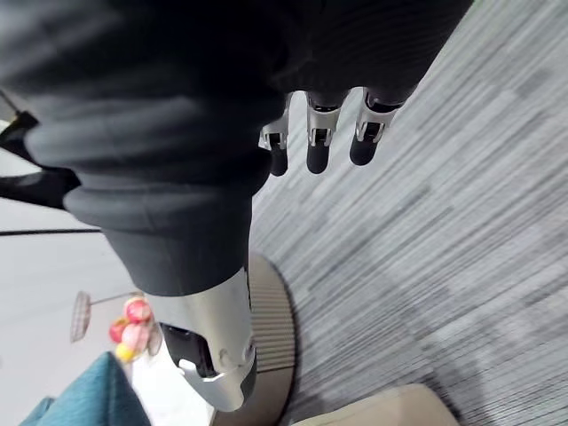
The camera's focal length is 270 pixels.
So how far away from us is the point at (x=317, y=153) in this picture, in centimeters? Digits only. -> 18.2
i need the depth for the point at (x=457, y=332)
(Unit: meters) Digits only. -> 0.534
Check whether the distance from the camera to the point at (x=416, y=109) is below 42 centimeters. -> No.
